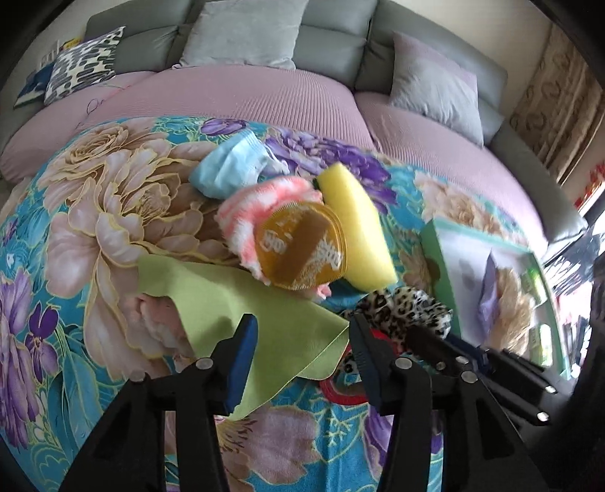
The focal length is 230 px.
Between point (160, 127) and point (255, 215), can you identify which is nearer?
point (255, 215)

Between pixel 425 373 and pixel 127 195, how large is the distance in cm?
28.2

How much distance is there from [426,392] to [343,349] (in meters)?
0.071

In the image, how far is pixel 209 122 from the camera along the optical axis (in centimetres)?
29.4

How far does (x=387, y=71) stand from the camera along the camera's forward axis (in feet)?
2.008

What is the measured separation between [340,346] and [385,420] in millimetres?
85

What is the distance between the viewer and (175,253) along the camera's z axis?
0.173 meters

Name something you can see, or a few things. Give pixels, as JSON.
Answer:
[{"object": "green cloth", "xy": [261, 314]}]

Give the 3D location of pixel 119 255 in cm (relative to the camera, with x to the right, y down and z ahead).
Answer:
(-15.9, -0.5, 15.8)

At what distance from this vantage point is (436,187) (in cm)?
32.2

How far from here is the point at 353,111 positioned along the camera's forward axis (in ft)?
1.513

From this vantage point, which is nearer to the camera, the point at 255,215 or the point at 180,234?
the point at 255,215

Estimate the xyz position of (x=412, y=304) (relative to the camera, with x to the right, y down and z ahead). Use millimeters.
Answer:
(75, 30, 143)

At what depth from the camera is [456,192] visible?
1.109 ft

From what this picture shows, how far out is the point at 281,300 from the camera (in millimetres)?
137

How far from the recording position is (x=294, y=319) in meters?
0.131

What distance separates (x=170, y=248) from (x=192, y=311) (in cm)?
9.3

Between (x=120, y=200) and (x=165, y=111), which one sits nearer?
(x=120, y=200)
